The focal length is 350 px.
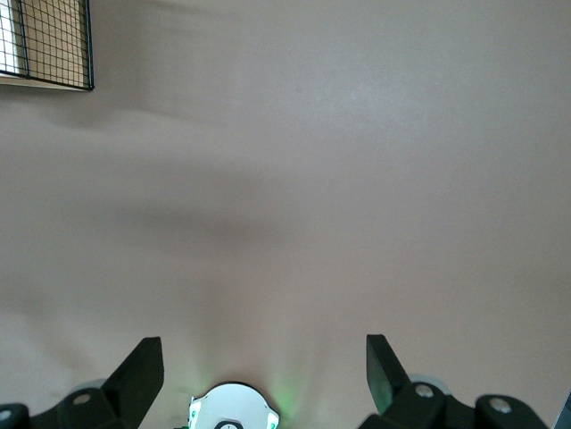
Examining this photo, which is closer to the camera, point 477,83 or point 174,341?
point 477,83

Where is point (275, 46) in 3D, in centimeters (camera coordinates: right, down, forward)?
(-2.0, -27.4, 55.7)

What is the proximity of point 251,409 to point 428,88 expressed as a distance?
26.55 inches

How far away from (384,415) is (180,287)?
0.624 m

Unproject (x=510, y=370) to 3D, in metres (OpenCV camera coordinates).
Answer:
(0.453, 0.313, 0.694)

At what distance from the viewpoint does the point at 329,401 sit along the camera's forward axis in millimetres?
723

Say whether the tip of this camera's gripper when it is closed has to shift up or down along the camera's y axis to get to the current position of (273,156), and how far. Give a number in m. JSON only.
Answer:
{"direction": "up", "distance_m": 0.162}

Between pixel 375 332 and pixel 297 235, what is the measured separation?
0.826 ft

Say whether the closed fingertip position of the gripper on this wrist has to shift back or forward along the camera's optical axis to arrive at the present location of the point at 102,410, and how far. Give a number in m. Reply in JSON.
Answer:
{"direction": "back", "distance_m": 0.066}

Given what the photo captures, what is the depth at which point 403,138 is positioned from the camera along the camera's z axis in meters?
0.587

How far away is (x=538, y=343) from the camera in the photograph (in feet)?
2.223

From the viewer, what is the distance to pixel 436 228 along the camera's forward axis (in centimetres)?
62.5

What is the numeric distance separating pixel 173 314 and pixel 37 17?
20.34 inches

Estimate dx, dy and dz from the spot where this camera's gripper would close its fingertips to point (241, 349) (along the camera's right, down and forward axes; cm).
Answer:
(-8.3, 20.9, 53.2)

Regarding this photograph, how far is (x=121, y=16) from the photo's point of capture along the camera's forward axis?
1.798ft

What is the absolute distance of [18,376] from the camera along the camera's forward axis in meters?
0.722

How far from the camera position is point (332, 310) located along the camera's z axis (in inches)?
26.38

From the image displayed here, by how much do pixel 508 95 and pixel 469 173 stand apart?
0.457ft

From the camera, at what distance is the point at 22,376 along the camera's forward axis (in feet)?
2.370

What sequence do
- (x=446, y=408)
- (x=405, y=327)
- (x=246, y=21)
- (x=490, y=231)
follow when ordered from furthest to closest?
(x=405, y=327), (x=490, y=231), (x=246, y=21), (x=446, y=408)

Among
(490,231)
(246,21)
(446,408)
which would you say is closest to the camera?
(446,408)

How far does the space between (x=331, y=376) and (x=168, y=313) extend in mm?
355

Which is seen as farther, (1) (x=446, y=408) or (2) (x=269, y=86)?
(2) (x=269, y=86)

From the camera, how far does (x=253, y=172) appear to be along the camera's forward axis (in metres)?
0.607

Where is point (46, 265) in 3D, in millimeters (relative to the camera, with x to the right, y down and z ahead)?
(-463, 96, 658)

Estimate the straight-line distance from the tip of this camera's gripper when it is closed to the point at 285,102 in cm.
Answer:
48.3

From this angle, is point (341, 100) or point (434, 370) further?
point (434, 370)
